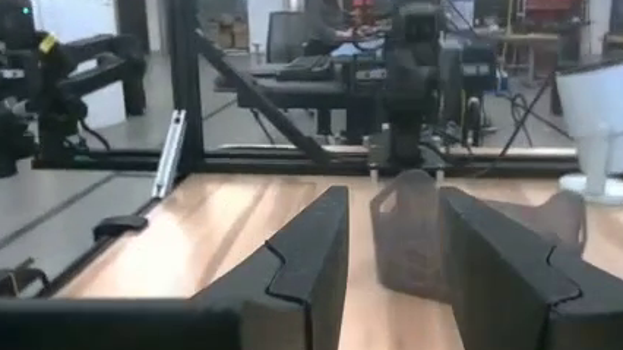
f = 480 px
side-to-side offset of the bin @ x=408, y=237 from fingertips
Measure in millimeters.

Roughly 43 mm to the right.

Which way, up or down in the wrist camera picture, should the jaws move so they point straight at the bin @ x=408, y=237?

Head down to aim at the bin @ x=408, y=237.

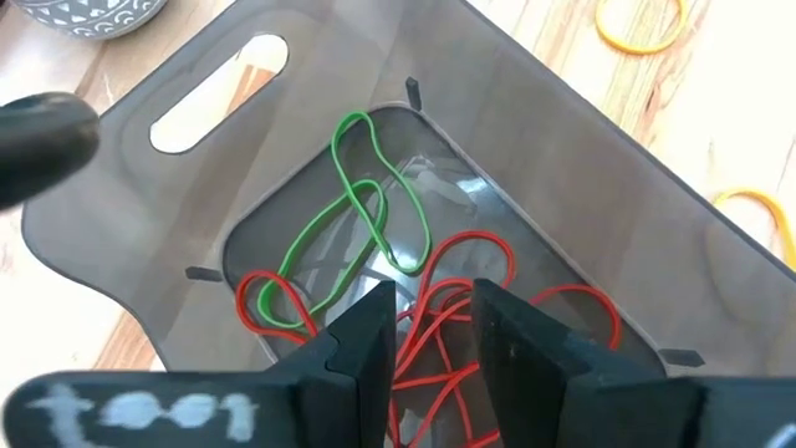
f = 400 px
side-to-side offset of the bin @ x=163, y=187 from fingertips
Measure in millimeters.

Roughly 134 mm to the left.

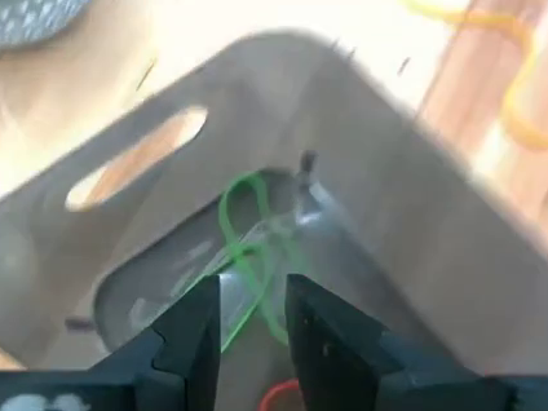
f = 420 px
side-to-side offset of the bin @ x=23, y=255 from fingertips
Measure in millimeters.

Roughly 108 mm to the left.

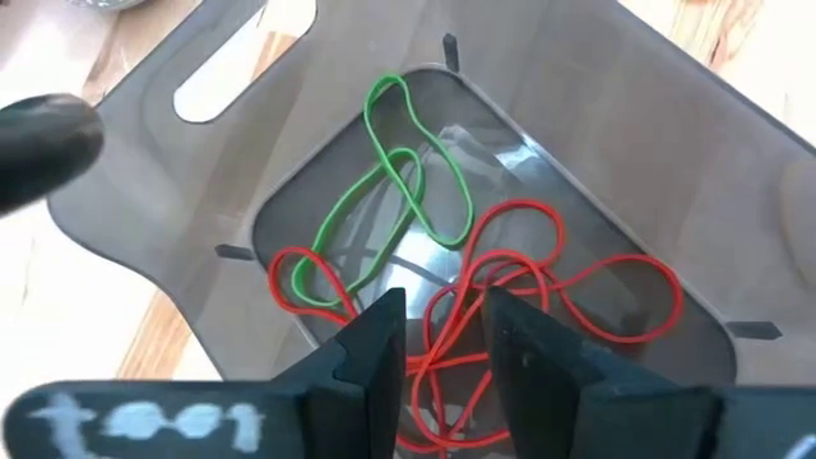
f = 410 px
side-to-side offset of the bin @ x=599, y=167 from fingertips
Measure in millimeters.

Roughly 64 mm to the right.

